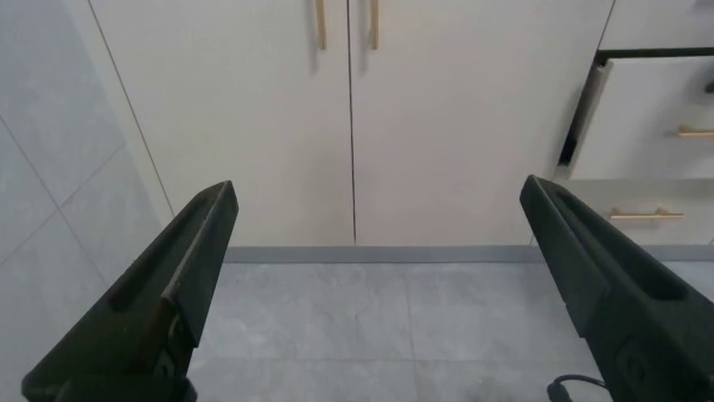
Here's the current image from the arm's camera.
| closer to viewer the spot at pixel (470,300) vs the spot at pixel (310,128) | The spot at pixel (310,128). |
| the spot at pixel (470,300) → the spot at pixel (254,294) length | 21 inches. |
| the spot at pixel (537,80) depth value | 26 inches. |
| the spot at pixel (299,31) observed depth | 24 inches. |
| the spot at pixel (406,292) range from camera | 37 inches. |
